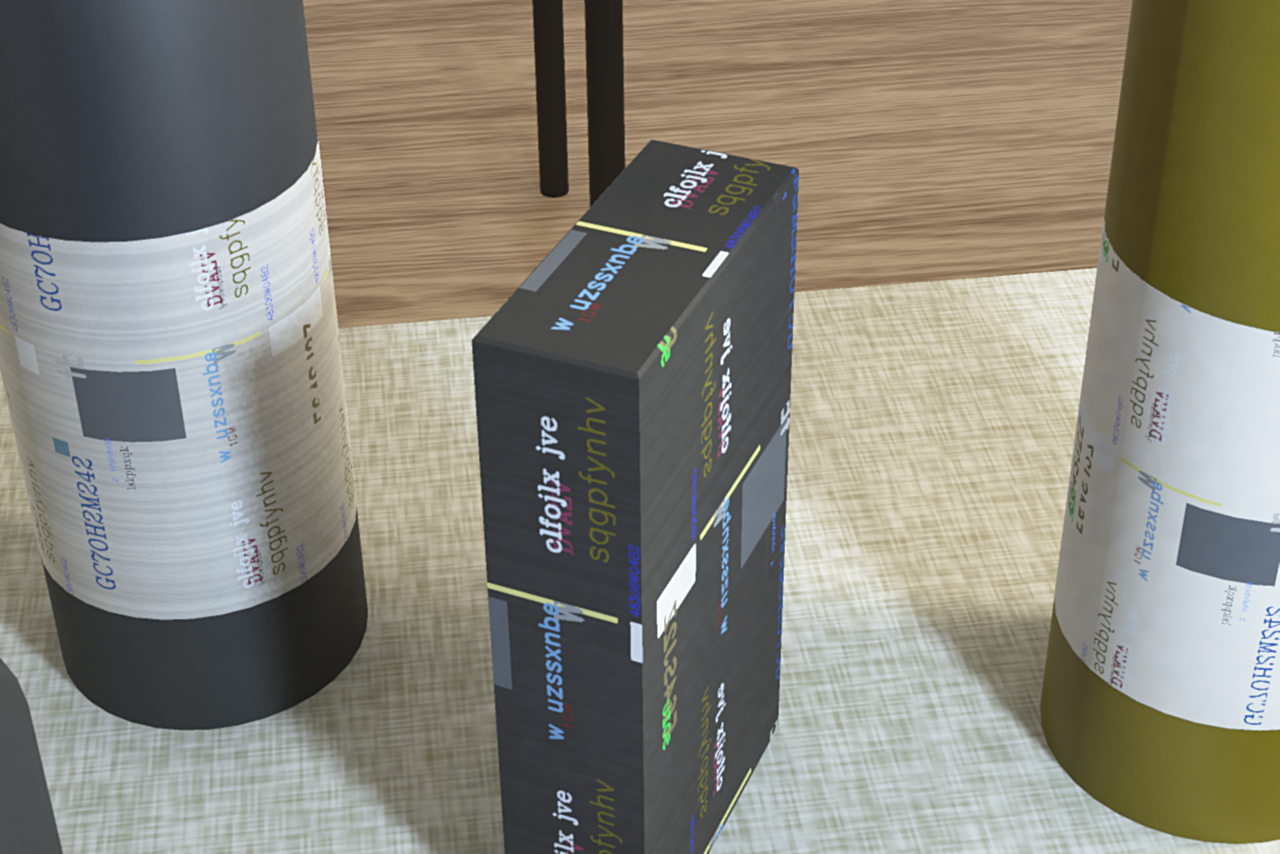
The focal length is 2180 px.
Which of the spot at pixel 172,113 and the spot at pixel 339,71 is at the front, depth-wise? The spot at pixel 172,113 is closer to the camera.
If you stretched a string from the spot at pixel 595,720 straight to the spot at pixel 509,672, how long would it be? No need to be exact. ~1 in
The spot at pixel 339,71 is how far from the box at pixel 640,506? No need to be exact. It's about 76 in.
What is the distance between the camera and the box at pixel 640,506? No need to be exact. I'd estimate 18 in.
